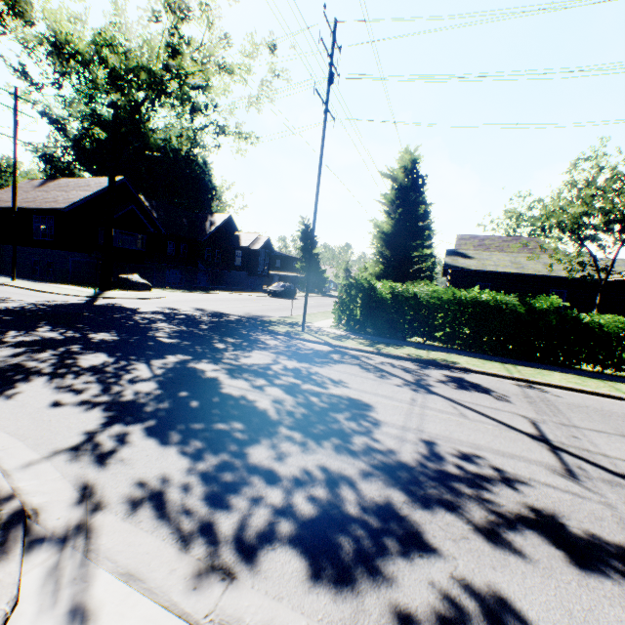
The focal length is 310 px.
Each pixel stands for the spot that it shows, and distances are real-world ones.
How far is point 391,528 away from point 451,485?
3.84 feet

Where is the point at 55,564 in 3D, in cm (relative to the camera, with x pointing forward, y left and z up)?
(221, 182, -178)

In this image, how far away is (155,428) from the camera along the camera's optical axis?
4.20m

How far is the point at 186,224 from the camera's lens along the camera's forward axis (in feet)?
137

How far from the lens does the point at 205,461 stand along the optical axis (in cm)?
359

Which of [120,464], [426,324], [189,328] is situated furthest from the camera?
[426,324]

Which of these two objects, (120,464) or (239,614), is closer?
(239,614)

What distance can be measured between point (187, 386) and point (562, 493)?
5783 millimetres

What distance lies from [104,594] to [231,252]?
44373mm

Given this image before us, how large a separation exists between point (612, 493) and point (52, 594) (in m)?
5.67

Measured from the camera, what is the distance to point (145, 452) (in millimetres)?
3631

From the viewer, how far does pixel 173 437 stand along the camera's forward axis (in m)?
4.00

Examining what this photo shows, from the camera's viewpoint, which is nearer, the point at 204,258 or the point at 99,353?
the point at 99,353

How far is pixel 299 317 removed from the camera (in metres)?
17.5

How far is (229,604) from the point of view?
206cm

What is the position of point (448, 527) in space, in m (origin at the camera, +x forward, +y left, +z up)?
(2.96, -1.29, -2.04)

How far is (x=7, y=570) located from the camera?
2.05 meters

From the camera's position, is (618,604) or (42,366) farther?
(42,366)

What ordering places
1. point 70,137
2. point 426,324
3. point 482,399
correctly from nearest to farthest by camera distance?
point 482,399
point 426,324
point 70,137

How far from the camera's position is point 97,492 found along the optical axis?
115 inches

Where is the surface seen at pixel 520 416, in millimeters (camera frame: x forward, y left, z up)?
(6141, -4078, -2044)

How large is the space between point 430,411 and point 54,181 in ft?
144

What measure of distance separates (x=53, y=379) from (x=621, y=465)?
30.3 feet
